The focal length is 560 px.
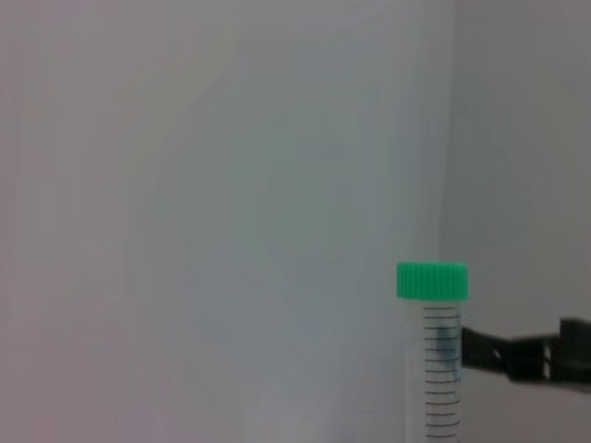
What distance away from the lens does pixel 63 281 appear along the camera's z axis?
38.3 cm

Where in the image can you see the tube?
[439,370]
